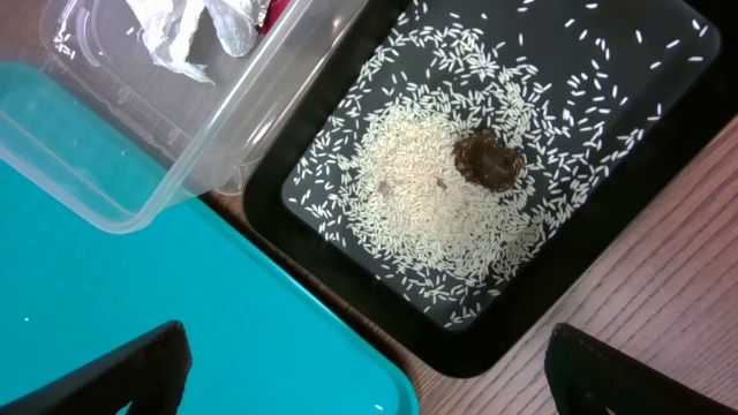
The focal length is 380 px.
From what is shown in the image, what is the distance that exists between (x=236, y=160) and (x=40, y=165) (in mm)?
97

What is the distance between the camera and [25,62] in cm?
27.0

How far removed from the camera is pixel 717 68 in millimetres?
212

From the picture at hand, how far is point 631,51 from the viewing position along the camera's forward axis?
0.219m

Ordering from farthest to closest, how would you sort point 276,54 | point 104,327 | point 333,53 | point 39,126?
point 104,327 → point 39,126 → point 333,53 → point 276,54

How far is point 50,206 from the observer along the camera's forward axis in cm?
29.2

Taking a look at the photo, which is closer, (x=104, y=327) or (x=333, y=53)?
(x=333, y=53)

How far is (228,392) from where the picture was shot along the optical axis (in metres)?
0.297

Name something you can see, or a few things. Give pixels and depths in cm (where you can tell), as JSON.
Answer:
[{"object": "clear tub", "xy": [150, 137]}, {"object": "brown scrap", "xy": [488, 160], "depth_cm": 24.1}, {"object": "crumpled napkin", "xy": [189, 28], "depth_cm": 22.7}, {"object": "black tray", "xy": [484, 345], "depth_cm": 25.6}]

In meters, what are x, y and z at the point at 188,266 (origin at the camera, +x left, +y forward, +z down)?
(0.135, 0.284, 0.046)

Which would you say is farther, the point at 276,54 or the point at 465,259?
the point at 465,259

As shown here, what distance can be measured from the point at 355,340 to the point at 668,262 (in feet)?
0.700

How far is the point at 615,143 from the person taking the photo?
0.229 meters

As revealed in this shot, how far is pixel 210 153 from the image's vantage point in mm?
184

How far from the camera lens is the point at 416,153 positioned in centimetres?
24.8

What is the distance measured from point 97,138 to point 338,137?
184 millimetres

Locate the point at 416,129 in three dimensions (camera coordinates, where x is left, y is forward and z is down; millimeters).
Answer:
(-34, 245, -50)

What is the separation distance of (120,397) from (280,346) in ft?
0.744
